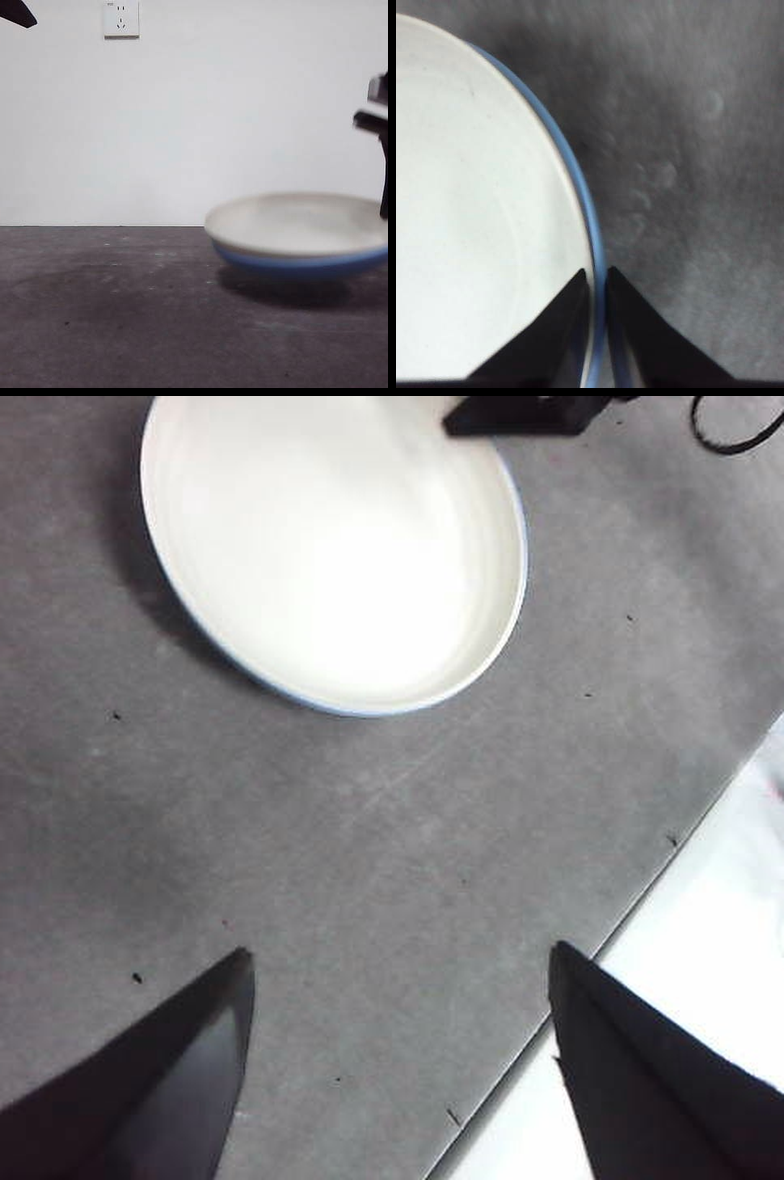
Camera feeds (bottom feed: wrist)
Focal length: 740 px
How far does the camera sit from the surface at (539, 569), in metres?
0.504
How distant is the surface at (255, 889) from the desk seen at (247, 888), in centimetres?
0.4
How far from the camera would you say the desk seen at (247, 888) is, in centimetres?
35.0
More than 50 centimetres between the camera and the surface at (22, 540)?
Nope
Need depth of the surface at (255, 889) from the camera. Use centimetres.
35.2
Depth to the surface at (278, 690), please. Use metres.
0.373
